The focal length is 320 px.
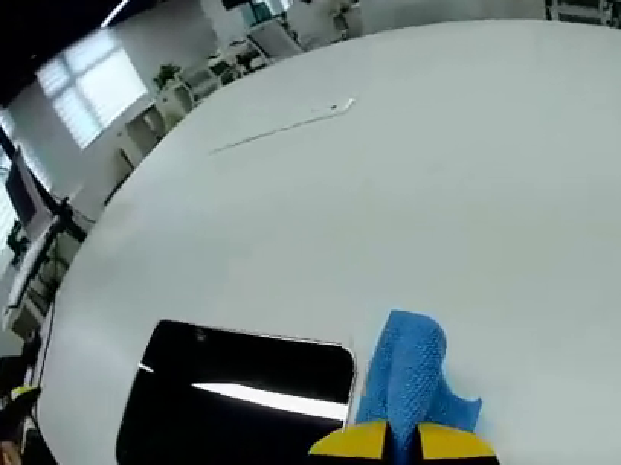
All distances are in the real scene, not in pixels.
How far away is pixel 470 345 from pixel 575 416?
77 millimetres

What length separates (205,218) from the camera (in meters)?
0.409

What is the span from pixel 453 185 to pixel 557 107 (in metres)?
0.214

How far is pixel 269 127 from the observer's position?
1.784 feet

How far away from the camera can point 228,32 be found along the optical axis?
12.249 ft

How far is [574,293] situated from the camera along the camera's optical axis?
0.483 feet

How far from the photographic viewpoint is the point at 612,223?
6.44 inches

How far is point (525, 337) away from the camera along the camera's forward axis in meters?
0.145

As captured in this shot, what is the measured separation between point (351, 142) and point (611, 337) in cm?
33.9

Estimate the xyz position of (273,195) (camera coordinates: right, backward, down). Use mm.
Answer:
(-43, -368, -42)

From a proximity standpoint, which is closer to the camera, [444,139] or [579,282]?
[579,282]

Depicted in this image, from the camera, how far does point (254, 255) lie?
306 mm

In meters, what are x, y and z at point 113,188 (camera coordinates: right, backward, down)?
(-2.529, -3.511, -0.639)

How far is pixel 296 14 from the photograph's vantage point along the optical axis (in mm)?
1952

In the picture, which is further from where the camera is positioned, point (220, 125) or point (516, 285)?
point (220, 125)

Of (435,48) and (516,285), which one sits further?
(435,48)

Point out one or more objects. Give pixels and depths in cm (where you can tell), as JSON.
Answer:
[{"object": "white table", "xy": [565, 214], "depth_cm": 18.9}, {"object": "cleaning cloth", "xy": [408, 368], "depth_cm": 10.0}, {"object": "mirror", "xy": [238, 412]}]

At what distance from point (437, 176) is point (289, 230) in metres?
0.147
